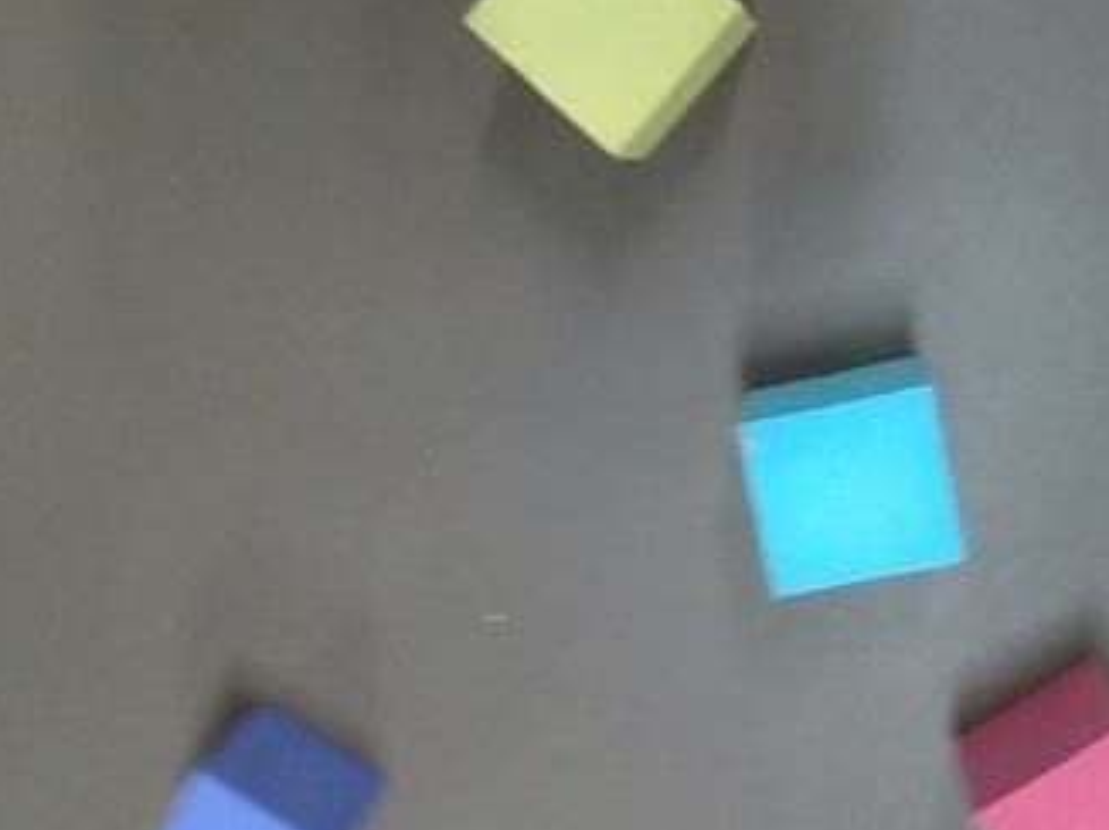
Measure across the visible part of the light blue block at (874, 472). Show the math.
Real size ≈ 6.3 cm
Endpoints: (749, 498), (948, 457)
Size in pixels = √((948 - 749)² + (498 - 457)²) = 203 px
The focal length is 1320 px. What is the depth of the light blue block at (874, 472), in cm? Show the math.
Distance from the camera = focal length × real size / size in pixels = 1320 × 6.3 / 203 = 41.0 cm
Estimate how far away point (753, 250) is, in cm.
45.7
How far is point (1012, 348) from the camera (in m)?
0.452
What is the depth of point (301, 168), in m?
0.473
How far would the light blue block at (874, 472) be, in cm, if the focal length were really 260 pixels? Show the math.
Distance from the camera = focal length × real size / size in pixels = 260 × 6.3 / 203 = 8.1 cm
